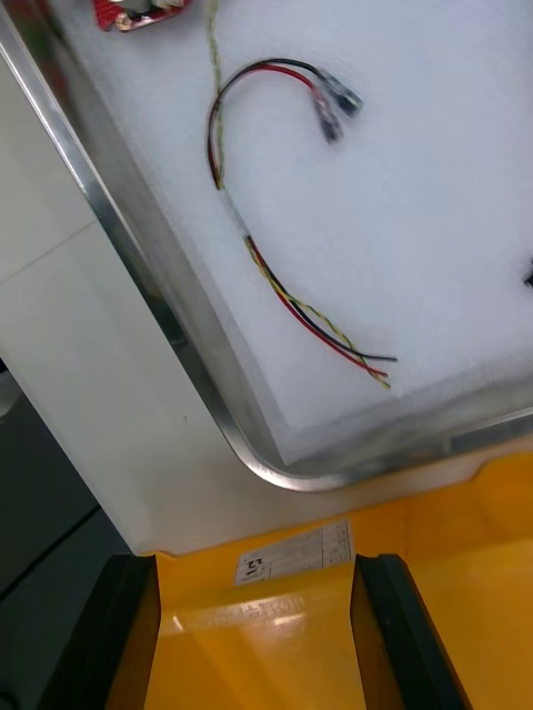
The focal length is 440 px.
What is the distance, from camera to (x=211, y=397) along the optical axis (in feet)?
0.712

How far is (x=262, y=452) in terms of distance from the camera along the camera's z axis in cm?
22.2

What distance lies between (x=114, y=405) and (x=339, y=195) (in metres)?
0.184

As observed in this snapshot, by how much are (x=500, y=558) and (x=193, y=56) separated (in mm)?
245

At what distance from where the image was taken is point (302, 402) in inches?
9.20

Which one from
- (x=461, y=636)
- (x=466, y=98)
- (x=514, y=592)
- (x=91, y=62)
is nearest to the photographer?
(x=466, y=98)

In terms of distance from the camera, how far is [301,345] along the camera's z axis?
224 millimetres

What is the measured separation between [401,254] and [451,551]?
12.8 cm

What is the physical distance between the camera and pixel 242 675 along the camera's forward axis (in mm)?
334

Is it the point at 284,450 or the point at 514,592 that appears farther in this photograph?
the point at 514,592

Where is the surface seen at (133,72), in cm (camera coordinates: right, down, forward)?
(-5.6, -12.9, 19.8)

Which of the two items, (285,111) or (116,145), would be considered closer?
(285,111)

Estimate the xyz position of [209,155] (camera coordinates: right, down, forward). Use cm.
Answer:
(-2.2, -9.2, 20.2)

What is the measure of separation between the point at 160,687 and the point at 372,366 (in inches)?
10.19

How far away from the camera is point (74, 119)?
19.5 centimetres

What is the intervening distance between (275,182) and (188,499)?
8.06 inches

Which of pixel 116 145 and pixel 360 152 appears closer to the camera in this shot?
pixel 360 152

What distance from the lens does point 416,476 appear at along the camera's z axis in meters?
0.241

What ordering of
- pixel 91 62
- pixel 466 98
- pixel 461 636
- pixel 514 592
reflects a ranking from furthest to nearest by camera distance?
pixel 461 636 > pixel 514 592 > pixel 91 62 > pixel 466 98

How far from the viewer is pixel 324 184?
0.640 feet

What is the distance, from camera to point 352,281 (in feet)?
0.678

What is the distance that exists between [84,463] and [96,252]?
0.487ft

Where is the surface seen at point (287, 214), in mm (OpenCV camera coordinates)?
(14, -65, 203)
